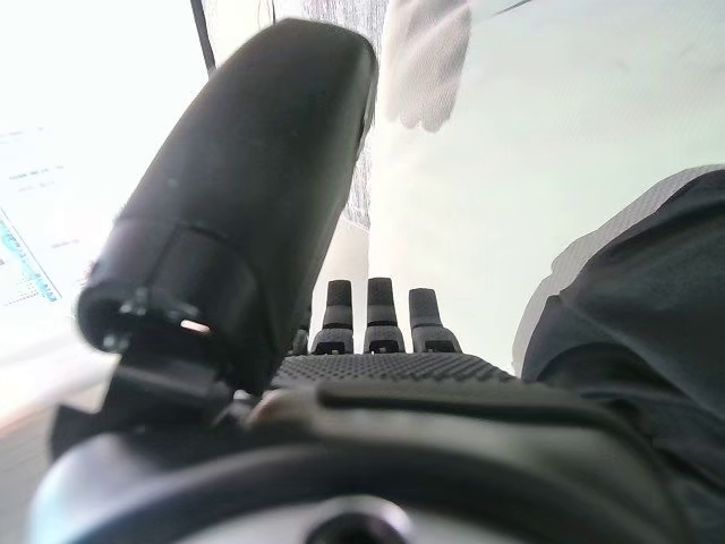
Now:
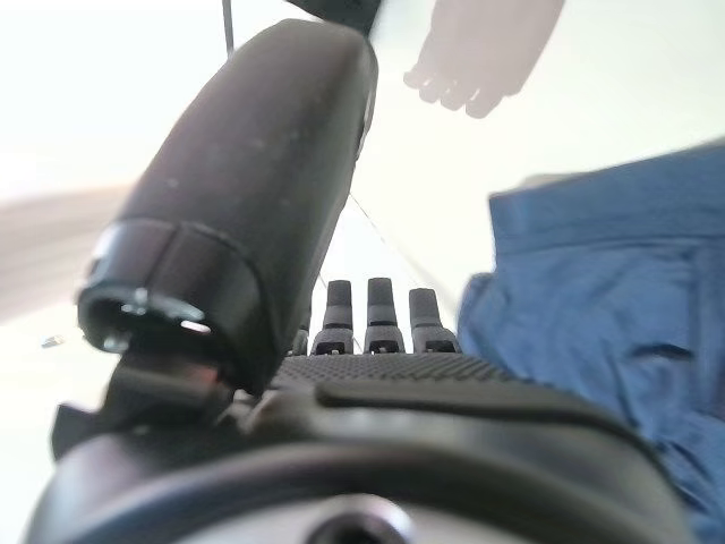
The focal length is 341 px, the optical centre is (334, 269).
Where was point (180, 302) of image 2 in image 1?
on the gripper
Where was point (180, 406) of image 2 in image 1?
on the gripper
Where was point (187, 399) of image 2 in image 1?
on the gripper
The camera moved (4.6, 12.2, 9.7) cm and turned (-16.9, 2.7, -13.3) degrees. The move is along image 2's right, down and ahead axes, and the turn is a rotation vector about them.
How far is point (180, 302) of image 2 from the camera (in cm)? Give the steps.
In image 1: it moves with the camera, so can't triangulate
Estimated depth ≈ 4.1 cm
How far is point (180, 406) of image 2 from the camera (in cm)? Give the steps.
In image 1: it moves with the camera, so can't triangulate
Estimated depth ≈ 4.5 cm
